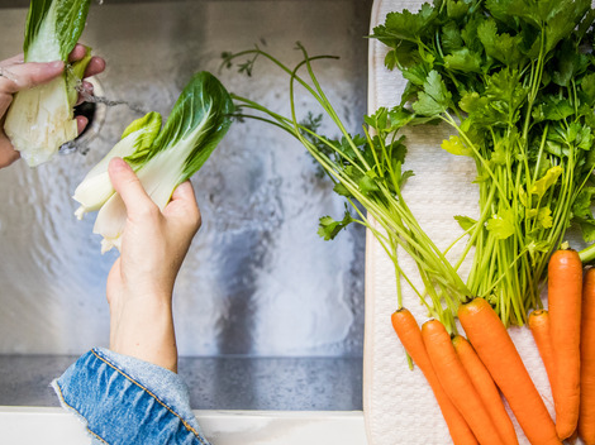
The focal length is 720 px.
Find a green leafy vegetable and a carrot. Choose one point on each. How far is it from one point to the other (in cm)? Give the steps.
Green leafy vegetable: pixel (512, 106), depth: about 57.0 cm
Carrot: pixel (566, 335), depth: about 59.6 cm
Difference across the image: about 19.4 cm
Depth difference = 59.6 - 57.0 = 2.6 cm
Straight-line distance = sqrt(difference across the image^2 + depth difference^2) = sqrt(19.4^2 + 2.6^2) = 19.6 cm
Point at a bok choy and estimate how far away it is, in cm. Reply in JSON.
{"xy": [52, 44], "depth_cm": 61.3}
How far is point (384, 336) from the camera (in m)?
0.632
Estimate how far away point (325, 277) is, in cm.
86.0
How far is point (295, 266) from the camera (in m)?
0.864
